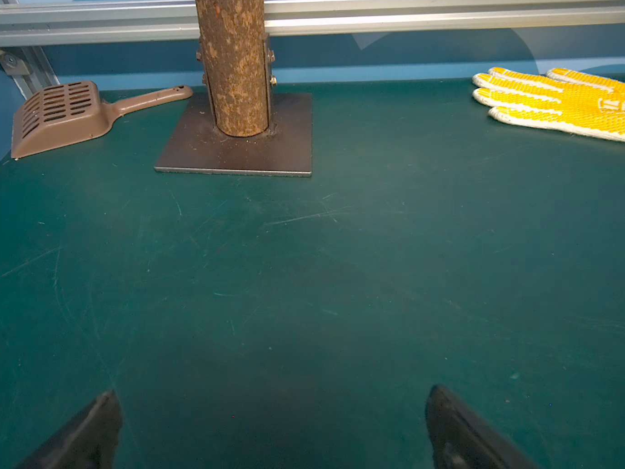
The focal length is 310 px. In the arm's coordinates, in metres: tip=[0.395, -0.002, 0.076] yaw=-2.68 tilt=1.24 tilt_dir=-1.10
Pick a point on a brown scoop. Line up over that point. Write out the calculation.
Brown scoop: at (59, 117)
Spot straight below the gripper: (278, 432)
Error right in the picture: about -0.221 m
Error up in the picture: about 0.250 m
Picture right, in the arm's axes = (cos(yaw), sin(yaw)) = (cos(-2.68), sin(-2.68)) = (-0.895, -0.445)
Picture up, in the arm's axes = (-sin(yaw), cos(yaw)) = (0.445, -0.895)
Move = error right * picture right + error up * picture up = -0.221 * (-0.895, -0.445) + 0.250 * (0.445, -0.895) = (0.309, -0.125) m
Target = tip + move = (0.395, -0.002) + (0.309, -0.125) = (0.704, -0.127) m
Length of the move = sqrt(0.309^2 + (-0.125)^2) = 0.333 m
Already lined up (within 0.02 m)? 0.333 >= 0.02, so no
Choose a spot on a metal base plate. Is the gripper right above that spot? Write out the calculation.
Metal base plate: at (234, 149)
Spot straight below the gripper: (278, 432)
Error right in the picture: about -0.039 m
Error up in the picture: about 0.207 m
Picture right, in the arm's axes = (cos(yaw), sin(yaw)) = (cos(-2.68), sin(-2.68)) = (-0.895, -0.445)
Picture up, in the arm's axes = (-sin(yaw), cos(yaw)) = (0.445, -0.895)
Move = error right * picture right + error up * picture up = -0.039 * (-0.895, -0.445) + 0.207 * (0.445, -0.895) = (0.127, -0.168) m
Target = tip + move = (0.395, -0.002) + (0.127, -0.168) = (0.522, -0.170) m
Length of the move = sqrt(0.127^2 + (-0.168)^2) = 0.211 m
Lined up (within 0.02 m)? 0.211 >= 0.02, so no
